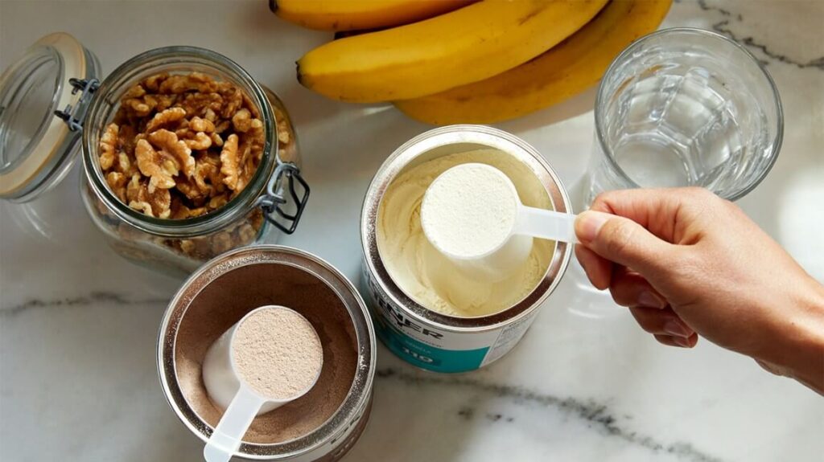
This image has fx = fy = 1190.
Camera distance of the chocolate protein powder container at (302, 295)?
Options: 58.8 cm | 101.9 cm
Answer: 58.8 cm
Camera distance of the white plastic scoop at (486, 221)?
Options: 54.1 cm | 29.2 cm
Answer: 54.1 cm
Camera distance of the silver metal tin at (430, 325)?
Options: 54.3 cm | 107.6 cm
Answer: 54.3 cm
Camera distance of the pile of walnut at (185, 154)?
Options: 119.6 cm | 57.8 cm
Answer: 57.8 cm
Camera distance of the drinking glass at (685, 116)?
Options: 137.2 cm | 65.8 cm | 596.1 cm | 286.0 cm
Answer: 65.8 cm
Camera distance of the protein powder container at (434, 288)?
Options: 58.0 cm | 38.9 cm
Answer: 58.0 cm
